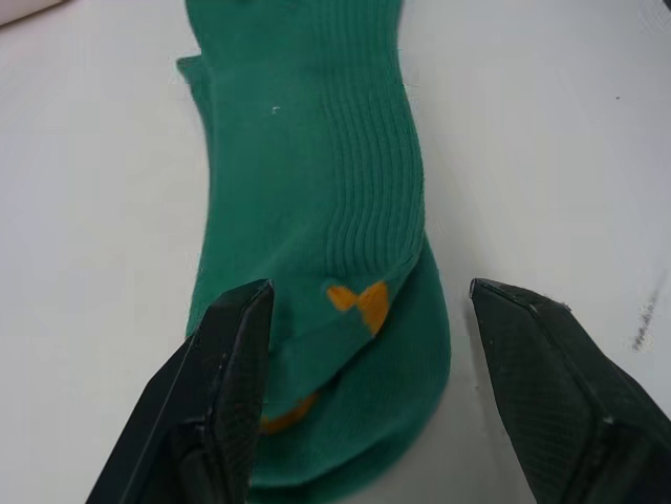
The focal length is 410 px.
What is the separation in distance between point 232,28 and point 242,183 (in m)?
0.065

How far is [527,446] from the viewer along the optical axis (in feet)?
0.240

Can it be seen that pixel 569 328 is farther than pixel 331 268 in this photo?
No

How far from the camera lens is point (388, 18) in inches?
5.92

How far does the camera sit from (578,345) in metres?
0.065

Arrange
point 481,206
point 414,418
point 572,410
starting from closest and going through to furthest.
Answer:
point 572,410
point 414,418
point 481,206

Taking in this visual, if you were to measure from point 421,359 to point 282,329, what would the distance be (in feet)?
0.106

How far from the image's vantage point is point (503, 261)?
0.114 meters

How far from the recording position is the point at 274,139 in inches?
5.05

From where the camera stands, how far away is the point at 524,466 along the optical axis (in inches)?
2.95

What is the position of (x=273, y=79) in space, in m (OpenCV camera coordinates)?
(-0.021, -0.057, 0.137)

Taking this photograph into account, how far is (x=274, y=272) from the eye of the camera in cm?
10.7

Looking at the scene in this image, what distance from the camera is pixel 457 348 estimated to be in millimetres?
103

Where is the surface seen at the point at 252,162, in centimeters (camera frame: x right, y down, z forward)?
(-2.6, -2.8, 13.0)

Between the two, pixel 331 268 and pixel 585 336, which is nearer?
pixel 585 336

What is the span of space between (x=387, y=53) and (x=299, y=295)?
8.4 cm

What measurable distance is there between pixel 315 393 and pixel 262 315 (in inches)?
0.94

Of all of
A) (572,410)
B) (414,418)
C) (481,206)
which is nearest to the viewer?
(572,410)

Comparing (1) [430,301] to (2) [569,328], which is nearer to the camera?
(2) [569,328]

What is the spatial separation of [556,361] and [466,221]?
65mm

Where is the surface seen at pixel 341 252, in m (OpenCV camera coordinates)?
(0.001, 0.000, 0.103)

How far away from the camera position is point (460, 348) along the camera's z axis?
0.337ft
